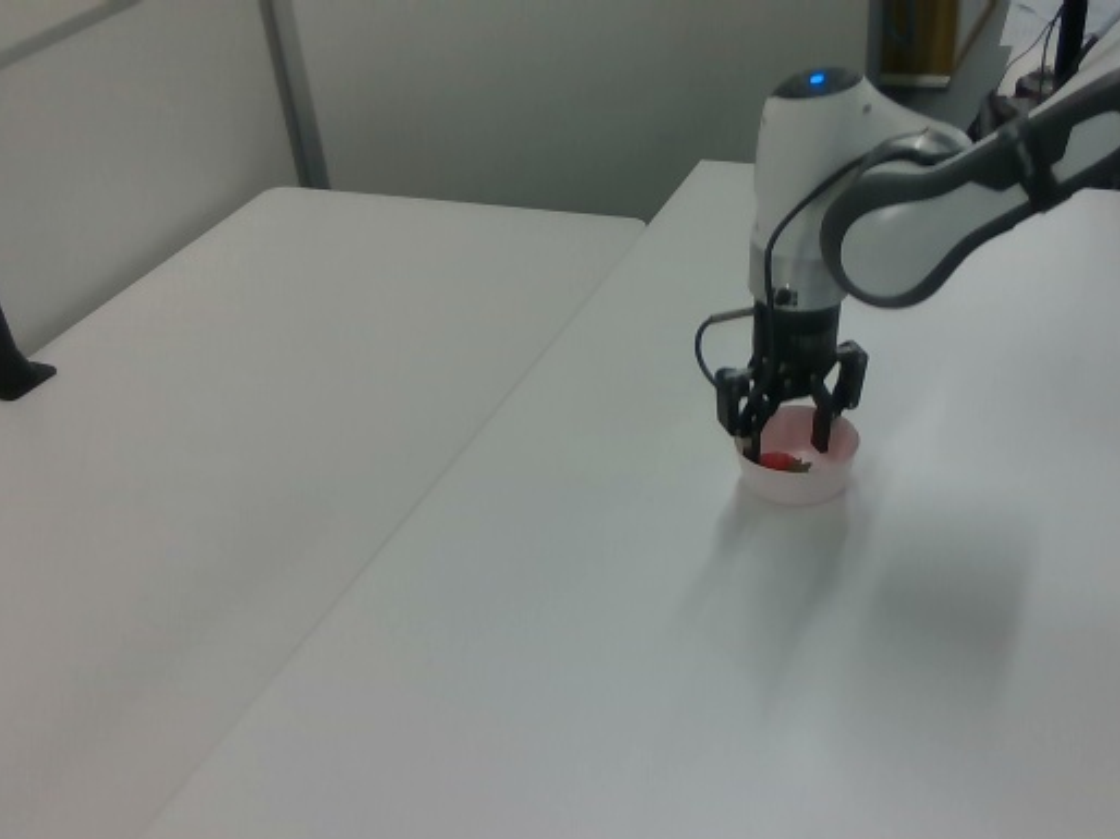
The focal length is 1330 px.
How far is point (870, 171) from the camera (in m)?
0.98
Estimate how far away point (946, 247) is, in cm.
94.0
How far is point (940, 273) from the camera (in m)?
0.95
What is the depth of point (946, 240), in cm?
93.7
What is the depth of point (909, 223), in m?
0.94
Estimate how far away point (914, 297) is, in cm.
97.5
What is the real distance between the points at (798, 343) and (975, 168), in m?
0.25
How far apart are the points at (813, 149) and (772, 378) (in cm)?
22.0
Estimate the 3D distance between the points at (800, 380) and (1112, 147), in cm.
36.1
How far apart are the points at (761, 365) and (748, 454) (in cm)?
9.5
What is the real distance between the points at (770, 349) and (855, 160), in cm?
18.1
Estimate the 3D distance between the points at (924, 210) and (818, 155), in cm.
12.3
